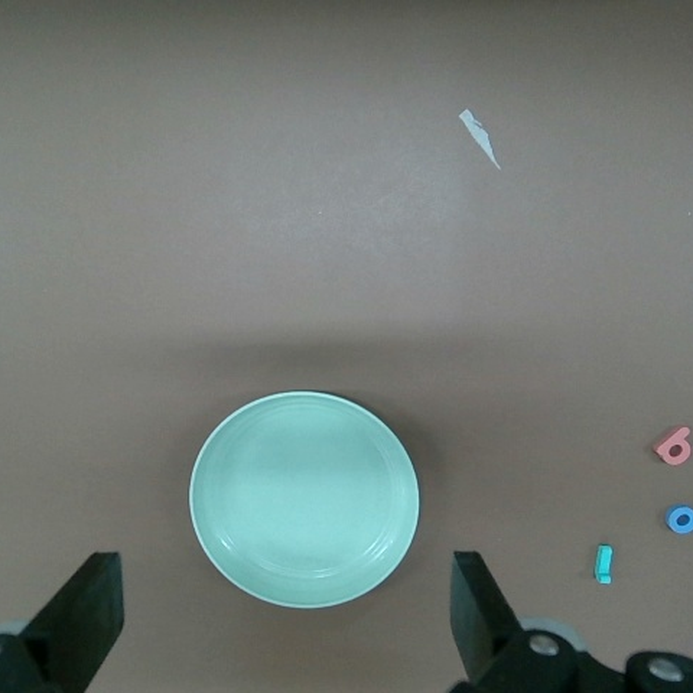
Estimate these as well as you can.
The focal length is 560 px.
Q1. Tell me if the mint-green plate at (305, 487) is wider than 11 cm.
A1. Yes

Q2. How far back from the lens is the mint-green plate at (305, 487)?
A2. 50.0 cm

